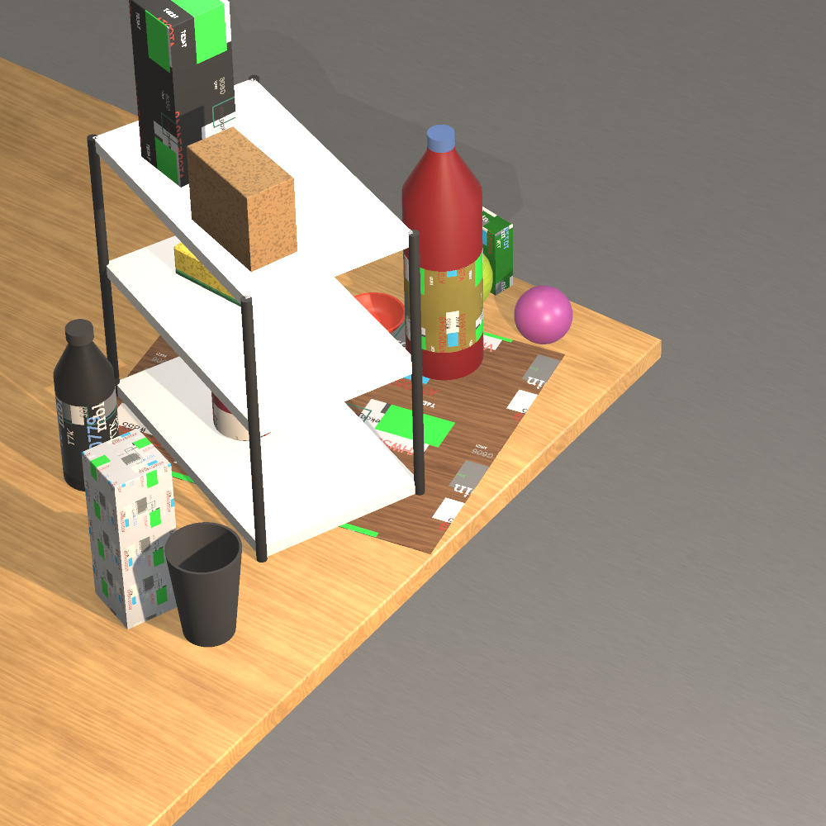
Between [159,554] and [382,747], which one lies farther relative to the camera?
[382,747]

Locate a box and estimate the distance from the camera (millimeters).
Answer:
(130, 526), 3872 millimeters

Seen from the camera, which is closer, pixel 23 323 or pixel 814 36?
pixel 23 323

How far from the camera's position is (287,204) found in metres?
3.817

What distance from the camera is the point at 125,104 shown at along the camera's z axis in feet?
19.366

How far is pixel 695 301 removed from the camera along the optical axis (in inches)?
216.62

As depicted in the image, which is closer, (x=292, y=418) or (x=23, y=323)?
(x=292, y=418)

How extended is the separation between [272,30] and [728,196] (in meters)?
0.834

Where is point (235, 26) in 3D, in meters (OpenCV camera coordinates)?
(-0.283, -0.619, 6.061)

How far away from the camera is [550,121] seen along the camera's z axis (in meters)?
5.849

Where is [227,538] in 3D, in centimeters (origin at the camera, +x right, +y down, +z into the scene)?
(-19.1, 13.0, 391.0)

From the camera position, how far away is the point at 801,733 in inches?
190.12

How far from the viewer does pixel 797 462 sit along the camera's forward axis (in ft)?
17.155

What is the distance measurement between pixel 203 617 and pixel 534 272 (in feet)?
5.761

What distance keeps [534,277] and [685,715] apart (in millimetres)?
927

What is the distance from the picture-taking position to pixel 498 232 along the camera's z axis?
4317 millimetres

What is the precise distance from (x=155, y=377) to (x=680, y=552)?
42.98 inches

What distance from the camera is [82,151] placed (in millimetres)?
4601
